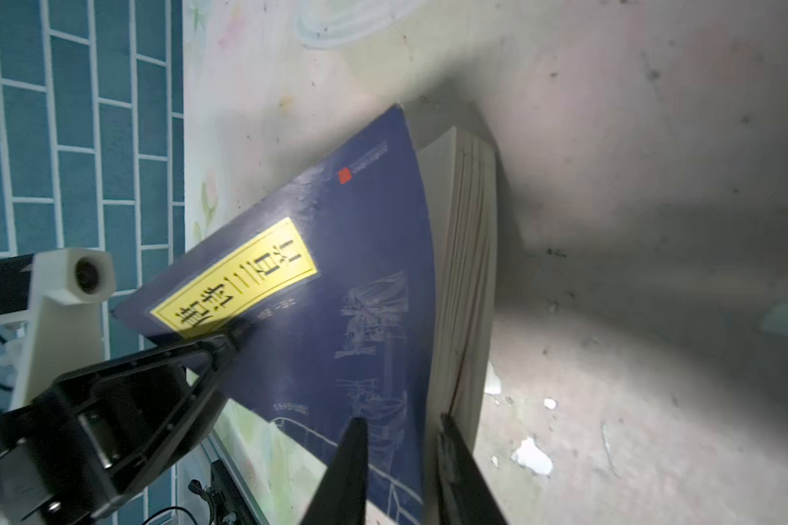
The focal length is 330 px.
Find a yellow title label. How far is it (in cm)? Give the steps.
Location: (271, 262)
Edges: (218, 261), (245, 310)
Size in pixels = √((245 − 218)² + (310 − 261)²) = 56 px
True size ≈ 3.0 cm
Distance = focal length × true size / size in pixels = 330 × 3.0 / 56 = 17.7 cm
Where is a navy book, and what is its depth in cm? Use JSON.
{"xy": [317, 270], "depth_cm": 15.7}
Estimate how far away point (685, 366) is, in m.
0.103
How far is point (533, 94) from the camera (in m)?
0.131
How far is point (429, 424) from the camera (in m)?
0.100
